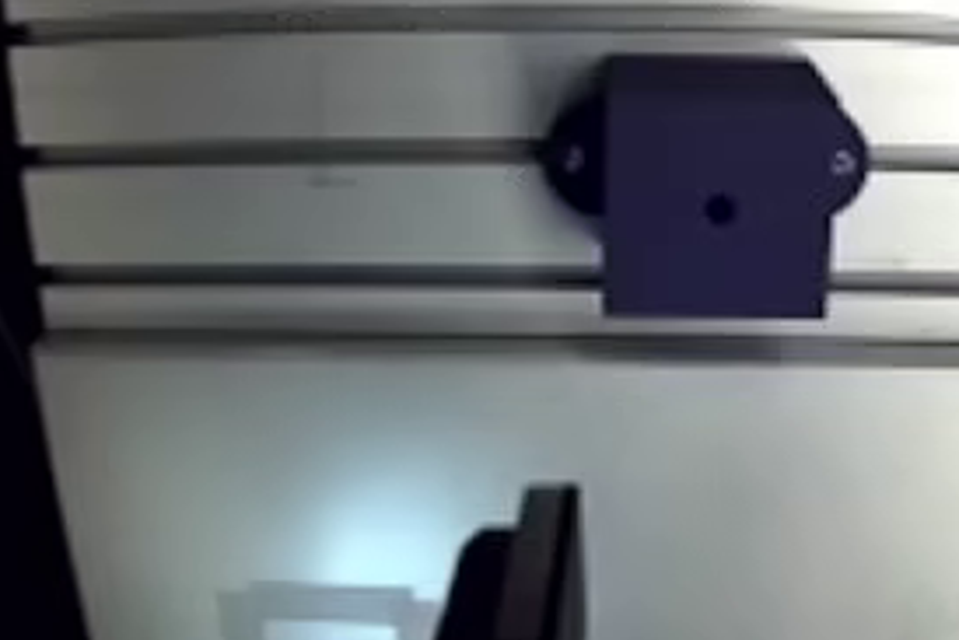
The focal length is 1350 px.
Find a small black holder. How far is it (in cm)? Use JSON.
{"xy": [705, 152], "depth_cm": 42.3}
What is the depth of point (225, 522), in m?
0.535
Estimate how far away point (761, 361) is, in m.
0.518
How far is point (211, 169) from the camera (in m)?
0.488
